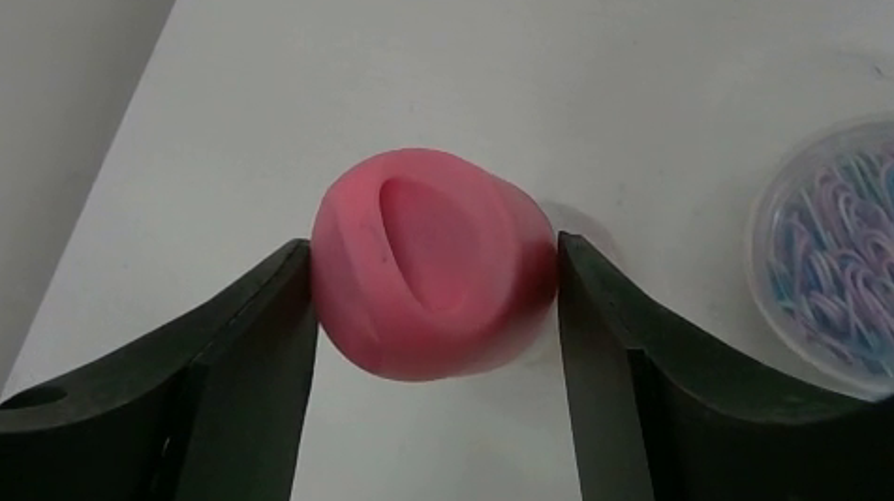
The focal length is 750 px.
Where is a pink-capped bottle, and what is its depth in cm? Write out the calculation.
Pixel: (434, 284)
Opposite edges: (433, 151), (433, 379)
Span in the image = 379 - 151 = 228 px
True span ≈ 4.3 cm
Distance from the camera = focal length · true span / span in the image = 750 · 4.3 / 228 = 14.1 cm
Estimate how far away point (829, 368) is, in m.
0.158
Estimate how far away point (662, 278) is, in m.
0.228
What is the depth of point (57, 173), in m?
0.449
